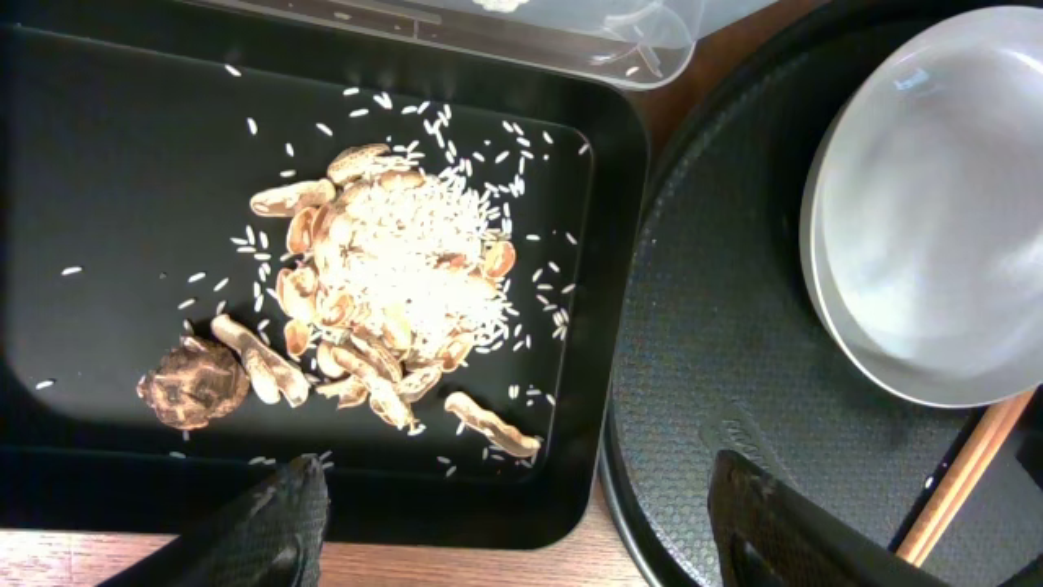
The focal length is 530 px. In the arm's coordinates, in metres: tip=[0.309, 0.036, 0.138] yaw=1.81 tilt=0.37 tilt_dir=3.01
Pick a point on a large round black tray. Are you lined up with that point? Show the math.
Large round black tray: at (717, 375)
Going straight down, the gripper lands at: (475, 333)
Offset right in the picture: about 0.122 m
Offset up in the picture: about -0.025 m
Picture right, in the arm's axes = (cos(yaw), sin(yaw)) = (cos(1.81), sin(1.81)) = (-0.237, 0.972)
Picture up, in the arm's axes = (-sin(yaw), cos(yaw)) = (-0.972, -0.237)
Move = offset right * picture right + offset up * picture up = 0.122 * (-0.237, 0.972) + (-0.025) * (-0.972, -0.237) = (-0.005, 0.125) m
Goal = tip + move = (0.309, 0.036) + (-0.005, 0.125) = (0.304, 0.161) m
Length of the move = sqrt((-0.005)^2 + 0.125^2) = 0.125 m
Lined up (within 0.02 m)? 0.125 >= 0.02, so no
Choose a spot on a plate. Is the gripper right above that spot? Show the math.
Plate: at (946, 212)
Going straight down, the gripper lands at: (475, 333)
Offset right in the picture: about 0.240 m
Offset up in the picture: about 0.058 m
Picture right, in the arm's axes = (cos(yaw), sin(yaw)) = (cos(1.81), sin(1.81)) = (-0.237, 0.972)
Picture up, in the arm's axes = (-sin(yaw), cos(yaw)) = (-0.972, -0.237)
Move = offset right * picture right + offset up * picture up = 0.240 * (-0.237, 0.972) + 0.058 * (-0.972, -0.237) = (-0.113, 0.220) m
Goal = tip + move = (0.309, 0.036) + (-0.113, 0.220) = (0.196, 0.256) m
Length of the move = sqrt((-0.113)^2 + 0.220^2) = 0.247 m
Lined up (within 0.02 m)? 0.247 >= 0.02, so no
